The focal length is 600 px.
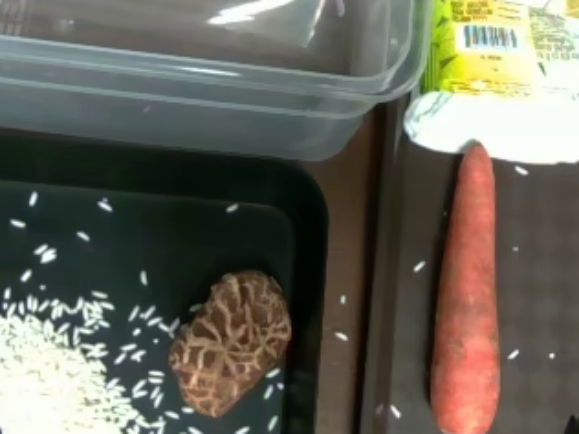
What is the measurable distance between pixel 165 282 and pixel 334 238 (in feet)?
0.27

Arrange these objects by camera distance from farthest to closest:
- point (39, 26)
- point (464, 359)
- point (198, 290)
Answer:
1. point (39, 26)
2. point (198, 290)
3. point (464, 359)

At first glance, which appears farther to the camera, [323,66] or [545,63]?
[323,66]

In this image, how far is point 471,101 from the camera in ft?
0.93

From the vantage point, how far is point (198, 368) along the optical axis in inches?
9.60

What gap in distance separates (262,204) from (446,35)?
12.0cm

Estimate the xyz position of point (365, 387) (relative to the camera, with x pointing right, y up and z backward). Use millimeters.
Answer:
(34, -77, -266)

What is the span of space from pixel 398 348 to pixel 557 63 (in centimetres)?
15.2

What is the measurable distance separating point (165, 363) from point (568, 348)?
0.615 ft

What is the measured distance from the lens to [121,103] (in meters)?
0.23

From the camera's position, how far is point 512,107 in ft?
0.93

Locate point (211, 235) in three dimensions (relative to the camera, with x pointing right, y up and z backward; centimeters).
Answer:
(-3.6, -0.9, -27.9)

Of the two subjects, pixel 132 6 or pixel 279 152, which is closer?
pixel 279 152

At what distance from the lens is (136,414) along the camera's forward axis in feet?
0.84

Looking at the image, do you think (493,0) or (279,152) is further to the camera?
(493,0)

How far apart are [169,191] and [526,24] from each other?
7.50 inches

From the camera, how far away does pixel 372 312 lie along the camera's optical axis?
0.27 meters

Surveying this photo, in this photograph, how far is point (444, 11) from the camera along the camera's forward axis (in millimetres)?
296

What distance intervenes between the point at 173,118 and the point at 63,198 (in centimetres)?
7.7

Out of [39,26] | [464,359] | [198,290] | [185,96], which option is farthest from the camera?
[39,26]

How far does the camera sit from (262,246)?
0.916 ft

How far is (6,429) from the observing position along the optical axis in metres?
0.25

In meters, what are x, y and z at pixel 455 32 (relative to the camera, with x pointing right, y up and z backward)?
(0.080, 0.089, -0.289)
